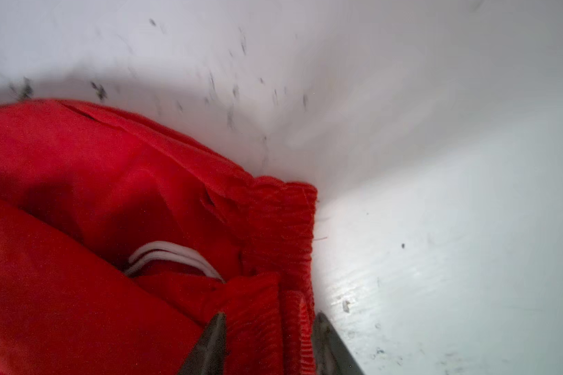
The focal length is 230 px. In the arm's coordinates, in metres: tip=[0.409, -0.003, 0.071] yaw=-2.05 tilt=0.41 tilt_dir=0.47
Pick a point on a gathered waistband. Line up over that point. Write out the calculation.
Gathered waistband: pixel (284, 232)
Spot straight below the gripper: (292, 266)
Gap right in the image ≈ -0.006 m
Gap up in the image ≈ 0.018 m
Image right, in the arm's axes = (cos(yaw), sin(yaw)) = (cos(-2.05), sin(-2.05)) = (-0.461, -0.887)
Image up, in the arm's axes = (-sin(yaw), cos(yaw)) = (0.887, -0.461)
Move = gap right · image right + gap up · image up = -0.006 · (-0.461, -0.887) + 0.018 · (0.887, -0.461) = (0.019, -0.003) m
New position = tip + move = (0.409, -0.003) + (0.019, -0.003) = (0.428, -0.006) m
Length of the move = √(0.019² + (-0.003)²) = 0.019 m
Lined up to begin with (within 0.02 m)? 0.019 < 0.02, so yes
